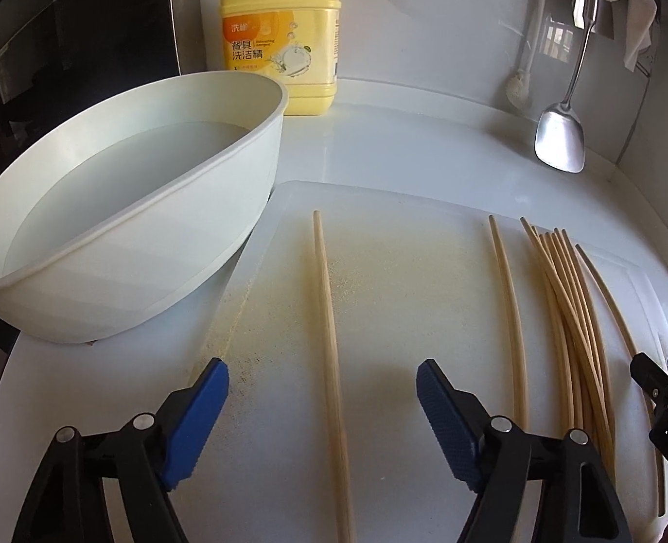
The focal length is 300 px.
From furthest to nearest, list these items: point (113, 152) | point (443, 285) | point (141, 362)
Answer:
1. point (113, 152)
2. point (443, 285)
3. point (141, 362)

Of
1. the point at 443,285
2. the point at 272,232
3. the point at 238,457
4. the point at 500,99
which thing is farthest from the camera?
the point at 500,99

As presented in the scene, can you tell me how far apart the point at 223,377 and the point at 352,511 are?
0.071m

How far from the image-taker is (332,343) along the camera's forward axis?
5.12 inches

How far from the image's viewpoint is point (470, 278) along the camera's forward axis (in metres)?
0.160

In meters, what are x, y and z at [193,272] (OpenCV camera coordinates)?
(-0.069, 0.000, 0.134)

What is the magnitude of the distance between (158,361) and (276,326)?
6.4 centimetres

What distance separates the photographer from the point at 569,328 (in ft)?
0.428

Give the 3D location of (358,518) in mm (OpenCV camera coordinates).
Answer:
(10, 90, 81)

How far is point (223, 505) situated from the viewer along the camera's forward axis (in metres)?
0.081

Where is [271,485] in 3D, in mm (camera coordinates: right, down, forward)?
(-23, 80, 88)

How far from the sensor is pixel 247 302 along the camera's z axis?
0.142 meters

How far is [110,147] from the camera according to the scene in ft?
0.796

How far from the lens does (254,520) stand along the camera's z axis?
7.8 cm

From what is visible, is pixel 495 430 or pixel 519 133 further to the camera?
pixel 519 133

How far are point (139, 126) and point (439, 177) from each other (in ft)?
1.057

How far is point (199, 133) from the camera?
0.804 ft

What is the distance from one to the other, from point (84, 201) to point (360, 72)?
0.373 m

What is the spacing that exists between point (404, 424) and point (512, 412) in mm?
54

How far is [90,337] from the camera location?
11.3 cm

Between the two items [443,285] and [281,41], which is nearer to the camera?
[443,285]

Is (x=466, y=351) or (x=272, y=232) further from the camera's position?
(x=272, y=232)

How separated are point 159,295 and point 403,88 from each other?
395mm
